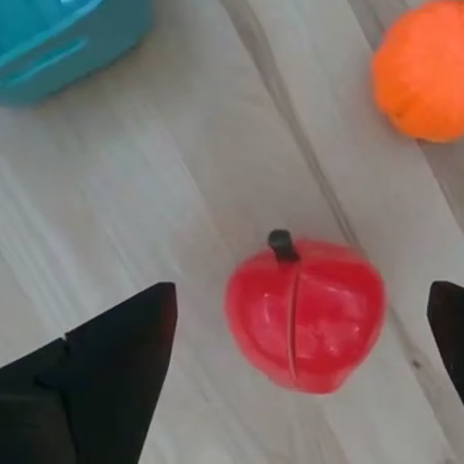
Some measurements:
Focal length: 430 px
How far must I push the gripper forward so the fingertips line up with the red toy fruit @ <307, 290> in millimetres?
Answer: 31 millimetres.
